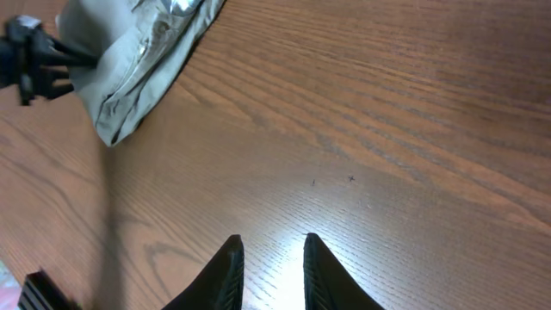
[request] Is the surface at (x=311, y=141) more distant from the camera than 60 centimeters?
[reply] No.
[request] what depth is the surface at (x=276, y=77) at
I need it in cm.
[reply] 31.5 centimeters.
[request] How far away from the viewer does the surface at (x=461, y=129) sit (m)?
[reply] 0.232 meters.
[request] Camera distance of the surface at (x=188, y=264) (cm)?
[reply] 35.1 centimeters.
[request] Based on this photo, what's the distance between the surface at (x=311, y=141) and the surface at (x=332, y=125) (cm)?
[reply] 2.8 centimeters.
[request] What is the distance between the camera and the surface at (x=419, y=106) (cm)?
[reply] 24.8 centimeters.
